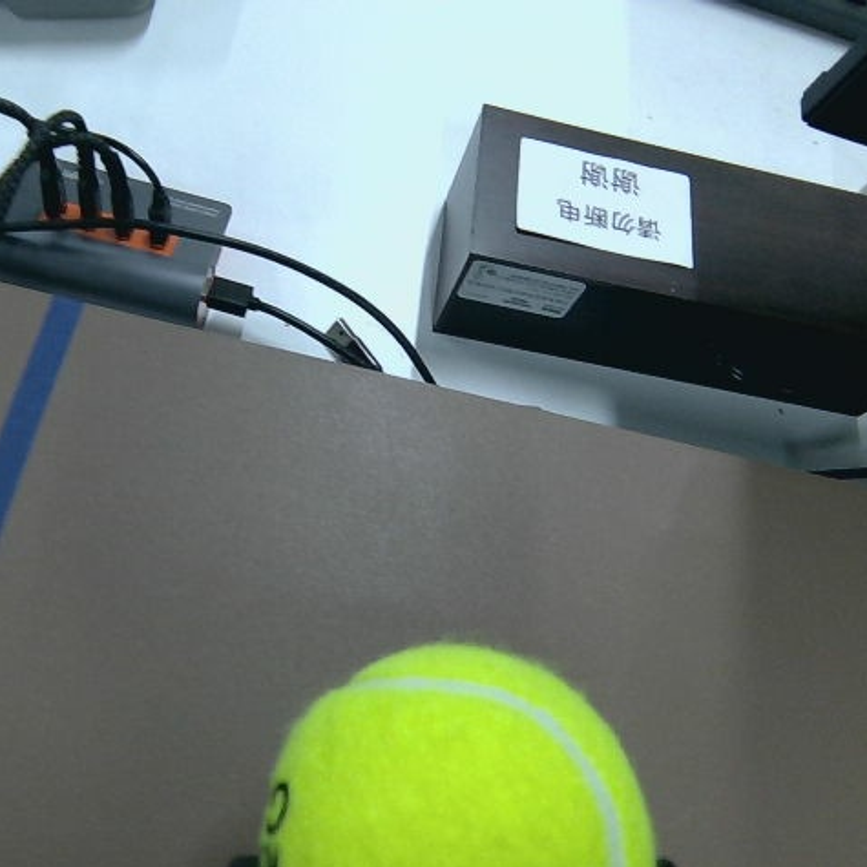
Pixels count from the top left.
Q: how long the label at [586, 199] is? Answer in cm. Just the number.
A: 8.1
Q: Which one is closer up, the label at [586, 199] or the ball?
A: ball
